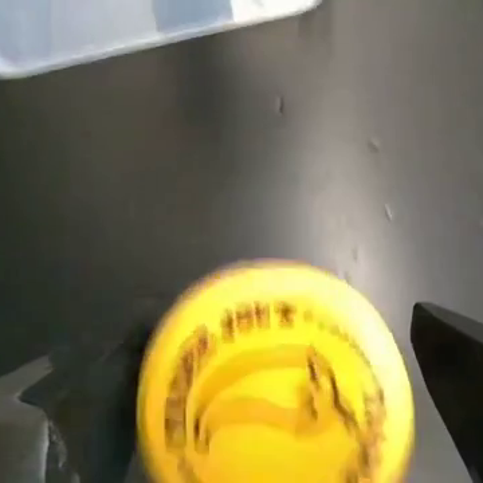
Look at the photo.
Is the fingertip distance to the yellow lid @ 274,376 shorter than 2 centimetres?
Nope.

